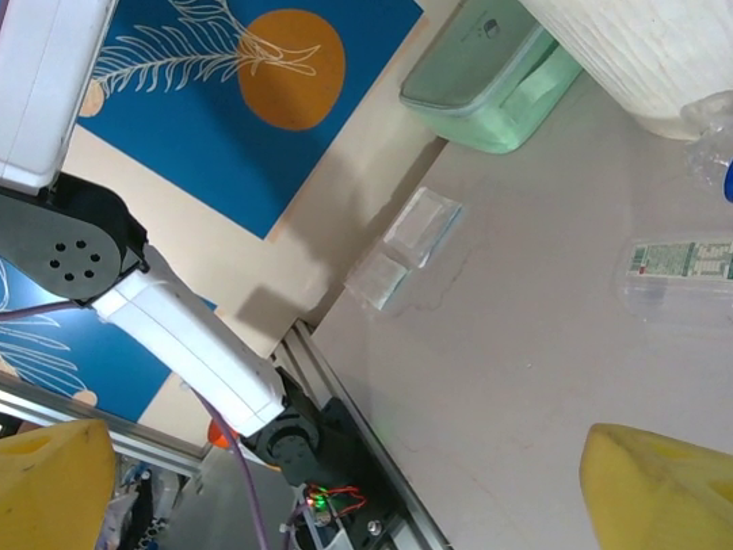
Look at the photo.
In terms of distance from the camera, does point (424, 453) exceed point (716, 522)? Format: JSON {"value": true}
From where this photo was taken, how far away is point (435, 421) (centimeters)? Format: JSON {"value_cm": 54.6}
Which is closer to where the photo was taken from, point (313, 125) or point (474, 386)? Format: JSON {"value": "point (474, 386)"}
What's the distance to point (684, 25) from the camera position (centimeters)? Format: JSON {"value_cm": 36.9}
Please tell me the depth of point (571, 190) as seen from the camera. (in centimeters) Format: JSON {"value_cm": 56.2}
